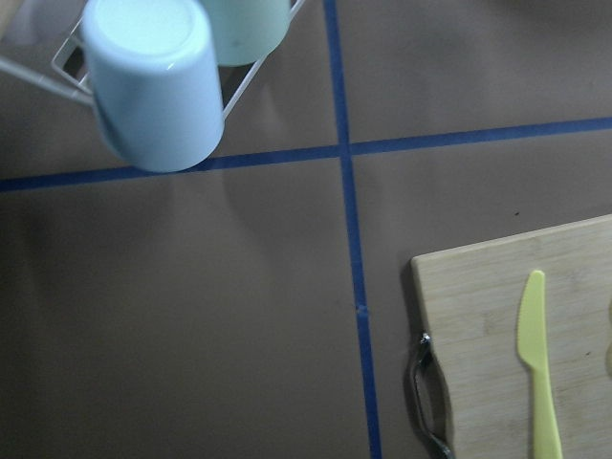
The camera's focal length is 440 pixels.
<question>Camera distance of the surface at (547, 106)?
A: 36.0 cm B: 23.4 cm</question>
<answer>A</answer>
<question>How far off is the surface at (378, 220) from whoever took this picture?
A: 23.3 cm B: 36.3 cm C: 56.7 cm</question>
<answer>B</answer>
<question>I want to know how far the surface at (511, 347) is from the camera.
A: 23.6 cm B: 15.5 cm C: 36.1 cm</question>
<answer>C</answer>
<question>the depth at the surface at (107, 382)?
A: 67.9 cm B: 36.6 cm</question>
<answer>B</answer>
<question>Any idea how far the surface at (249, 185) is from the surface at (107, 382)?
A: 42.5 cm B: 9.4 cm C: 20.0 cm</question>
<answer>C</answer>
<question>What's the camera's distance to the surface at (249, 185)?
A: 267.0 cm B: 136.9 cm C: 70.2 cm D: 36.0 cm</question>
<answer>D</answer>
<question>I need to know: is the surface at (517, 365) over 80 cm from the camera?
A: No B: Yes</question>
<answer>A</answer>
<question>how far away is the surface at (564, 441) from the camera in this shot
A: 36.9 cm B: 18.4 cm C: 73.9 cm D: 147.9 cm</question>
<answer>A</answer>
